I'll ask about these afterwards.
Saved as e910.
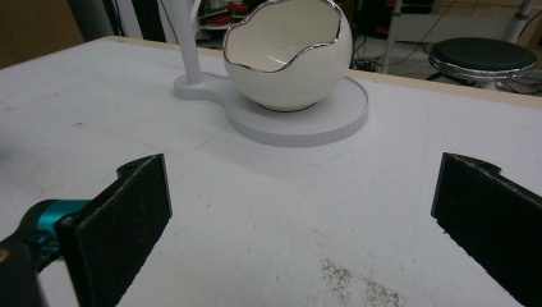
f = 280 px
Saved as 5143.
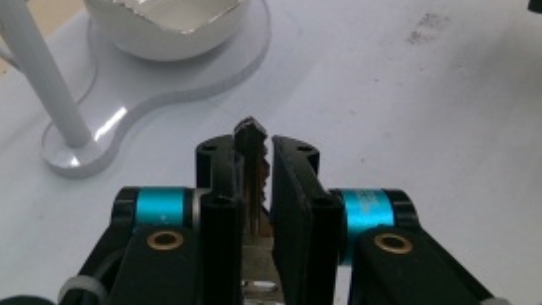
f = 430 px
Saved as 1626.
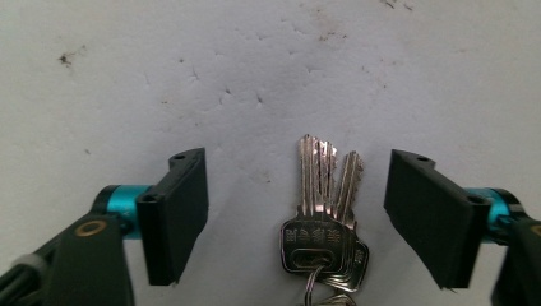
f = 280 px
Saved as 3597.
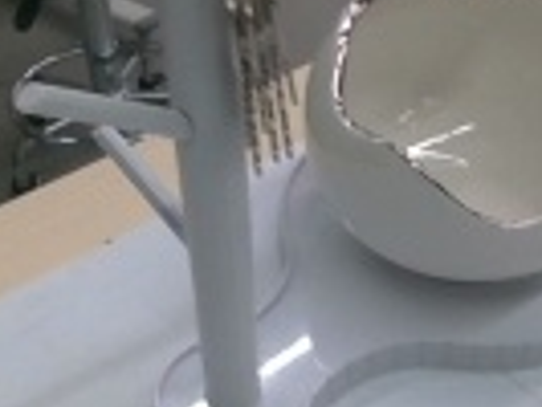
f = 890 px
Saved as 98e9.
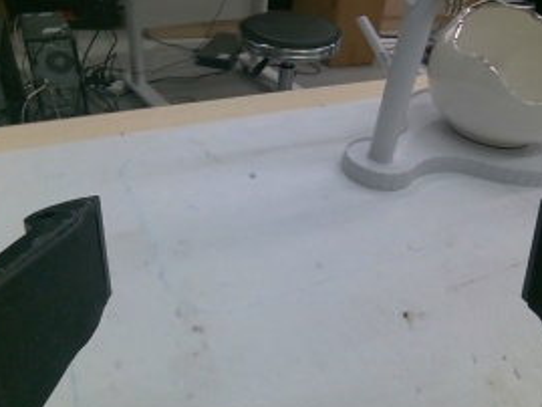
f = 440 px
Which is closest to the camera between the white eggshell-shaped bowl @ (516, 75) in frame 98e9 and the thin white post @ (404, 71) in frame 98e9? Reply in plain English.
Measured from the camera, the closer of the white eggshell-shaped bowl @ (516, 75) in frame 98e9 and the thin white post @ (404, 71) in frame 98e9 is the thin white post.
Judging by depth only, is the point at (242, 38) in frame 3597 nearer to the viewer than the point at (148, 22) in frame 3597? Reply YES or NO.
YES.
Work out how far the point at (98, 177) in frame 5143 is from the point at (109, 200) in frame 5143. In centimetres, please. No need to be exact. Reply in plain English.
A straight line from the point at (98, 177) in frame 5143 to the point at (109, 200) in frame 5143 would be 2 cm long.
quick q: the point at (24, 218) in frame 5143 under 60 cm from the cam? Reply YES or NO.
YES.
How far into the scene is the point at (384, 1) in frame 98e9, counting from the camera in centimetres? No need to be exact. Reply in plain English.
The camera is separated from the point at (384, 1) in frame 98e9 by 216 cm.
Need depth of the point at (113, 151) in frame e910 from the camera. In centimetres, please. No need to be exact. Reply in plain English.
The camera depth at the point at (113, 151) in frame e910 is 28 cm.
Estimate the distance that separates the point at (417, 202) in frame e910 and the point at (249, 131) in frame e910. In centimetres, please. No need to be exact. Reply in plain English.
The point at (417, 202) in frame e910 and the point at (249, 131) in frame e910 are 16 cm apart.
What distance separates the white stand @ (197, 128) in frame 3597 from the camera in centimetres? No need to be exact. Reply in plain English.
By my estimate, the white stand @ (197, 128) in frame 3597 is 24 cm from the camera.
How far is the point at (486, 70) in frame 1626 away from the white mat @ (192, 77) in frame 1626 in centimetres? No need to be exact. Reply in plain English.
The distance of the point at (486, 70) in frame 1626 from the white mat @ (192, 77) in frame 1626 is about 13 cm.
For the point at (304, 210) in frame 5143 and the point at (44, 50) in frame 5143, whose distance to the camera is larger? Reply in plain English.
Given the point at (304, 210) in frame 5143 and the point at (44, 50) in frame 5143, the farther one from the lens is the point at (44, 50) in frame 5143.
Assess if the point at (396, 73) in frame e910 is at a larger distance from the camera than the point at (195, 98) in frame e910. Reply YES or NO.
YES.
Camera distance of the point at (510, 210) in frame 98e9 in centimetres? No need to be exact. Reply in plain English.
The point at (510, 210) in frame 98e9 appears at a camera distance of 33 cm.
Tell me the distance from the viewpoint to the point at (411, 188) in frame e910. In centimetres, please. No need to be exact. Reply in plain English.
Along the camera's viewing axis, the point at (411, 188) in frame e910 is 22 cm out.
